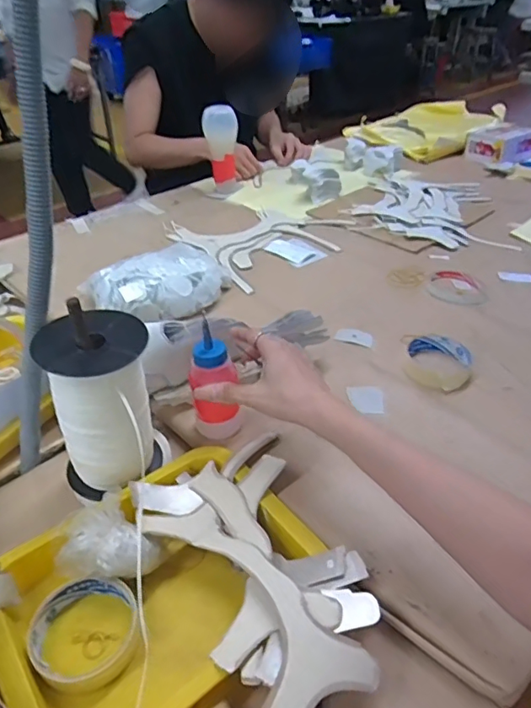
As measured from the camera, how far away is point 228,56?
127.9 centimetres

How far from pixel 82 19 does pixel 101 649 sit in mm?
2370

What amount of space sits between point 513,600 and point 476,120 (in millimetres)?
1496

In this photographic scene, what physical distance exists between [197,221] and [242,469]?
24.38 inches

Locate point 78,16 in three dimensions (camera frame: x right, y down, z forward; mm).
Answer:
(-749, -1354, 2071)

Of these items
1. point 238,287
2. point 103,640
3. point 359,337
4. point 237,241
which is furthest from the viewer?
point 237,241

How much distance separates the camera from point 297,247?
913 millimetres

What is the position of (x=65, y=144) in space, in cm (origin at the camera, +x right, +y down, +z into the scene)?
(-92.1, -96.4, 237.7)

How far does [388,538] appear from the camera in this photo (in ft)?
1.57

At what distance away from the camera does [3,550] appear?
521 mm

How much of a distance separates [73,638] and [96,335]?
0.25m

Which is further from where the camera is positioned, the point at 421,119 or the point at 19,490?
the point at 421,119

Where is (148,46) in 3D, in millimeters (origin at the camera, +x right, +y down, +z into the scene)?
(-277, -730, 1227)

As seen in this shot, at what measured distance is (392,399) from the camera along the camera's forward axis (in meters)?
0.61

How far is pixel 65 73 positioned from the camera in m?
2.12

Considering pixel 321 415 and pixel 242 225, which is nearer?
pixel 321 415

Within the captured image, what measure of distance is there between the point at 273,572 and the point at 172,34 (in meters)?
1.26

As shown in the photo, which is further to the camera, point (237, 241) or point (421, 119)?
point (421, 119)

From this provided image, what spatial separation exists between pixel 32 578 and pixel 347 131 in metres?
1.36

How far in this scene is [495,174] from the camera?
4.060 ft

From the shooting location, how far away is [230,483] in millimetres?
508

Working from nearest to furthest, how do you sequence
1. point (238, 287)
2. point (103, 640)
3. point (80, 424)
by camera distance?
point (103, 640), point (80, 424), point (238, 287)

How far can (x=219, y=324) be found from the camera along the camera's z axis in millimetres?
583
